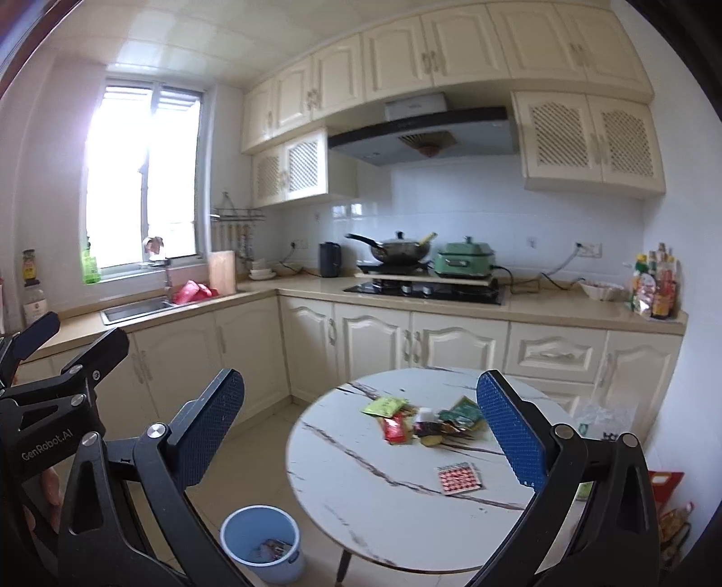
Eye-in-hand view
### which one closer to camera, pixel (275, 461) or pixel (312, 105)? Tell me briefly.
Going with pixel (275, 461).

### Is the checkered packet nearer the camera than pixel (447, 76) is? (yes/no)
yes

### Based on this photo, what's the distance between the round marble tabletop at (361, 456) and pixel (505, 506)? No need to be exact. Tell me briefly.
Close to 25 centimeters.

